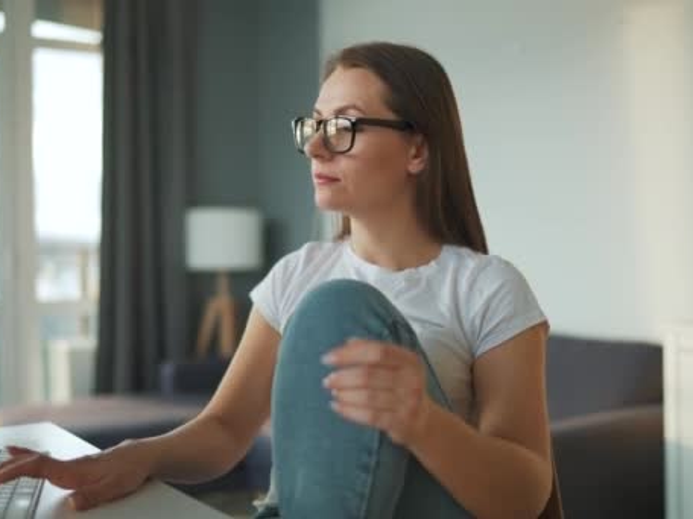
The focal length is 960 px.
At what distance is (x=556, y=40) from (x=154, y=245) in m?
2.54

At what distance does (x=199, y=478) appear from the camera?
4.67 feet

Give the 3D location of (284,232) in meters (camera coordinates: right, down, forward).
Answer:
(-0.35, -0.15, 5.46)

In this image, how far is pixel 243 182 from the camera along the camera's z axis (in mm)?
5682

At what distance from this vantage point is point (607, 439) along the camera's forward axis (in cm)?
261

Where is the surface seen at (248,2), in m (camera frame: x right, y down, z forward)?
(-0.58, -1.53, 5.69)

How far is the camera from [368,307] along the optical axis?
1.06m

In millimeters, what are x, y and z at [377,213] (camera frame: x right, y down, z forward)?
(48, -72, 1476)

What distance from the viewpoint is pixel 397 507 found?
111 cm

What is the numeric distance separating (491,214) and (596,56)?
820mm

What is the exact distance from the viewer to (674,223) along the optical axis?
319cm

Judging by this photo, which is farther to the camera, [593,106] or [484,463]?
[593,106]

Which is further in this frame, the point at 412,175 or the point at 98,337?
the point at 98,337

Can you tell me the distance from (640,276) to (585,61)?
83 cm

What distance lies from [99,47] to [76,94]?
0.29 metres

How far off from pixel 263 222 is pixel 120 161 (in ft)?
3.13

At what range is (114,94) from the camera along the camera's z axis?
5117 mm

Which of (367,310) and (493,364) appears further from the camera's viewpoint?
(493,364)

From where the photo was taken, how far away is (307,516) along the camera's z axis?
3.47 feet

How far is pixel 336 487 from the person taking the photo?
40.8 inches

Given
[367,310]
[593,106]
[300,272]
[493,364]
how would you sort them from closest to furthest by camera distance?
[367,310], [493,364], [300,272], [593,106]

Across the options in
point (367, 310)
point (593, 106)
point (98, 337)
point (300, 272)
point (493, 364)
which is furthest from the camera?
point (98, 337)

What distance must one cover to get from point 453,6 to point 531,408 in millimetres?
3197
